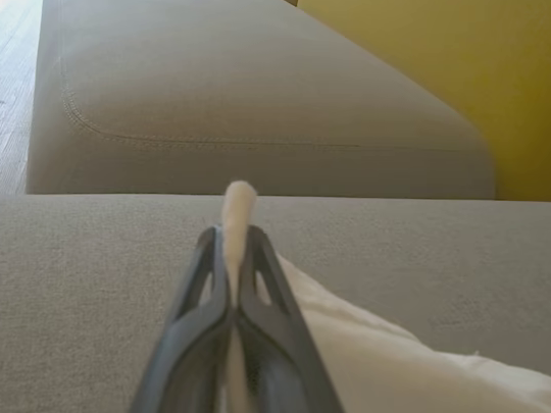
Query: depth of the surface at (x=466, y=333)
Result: About 25.8 cm
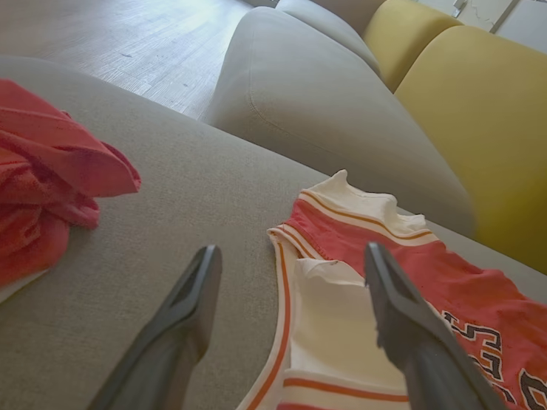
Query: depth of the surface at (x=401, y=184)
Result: About 66.7 cm
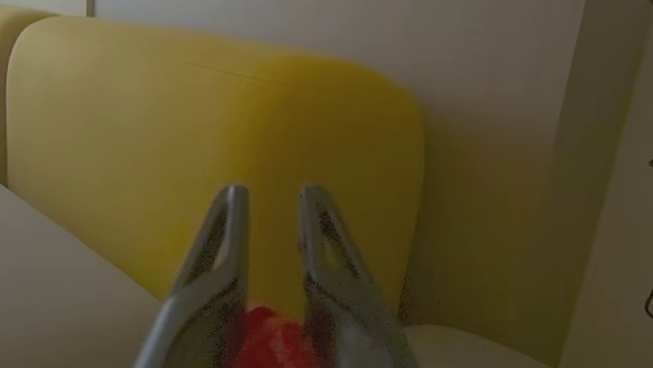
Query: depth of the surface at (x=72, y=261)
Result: About 74.5 cm
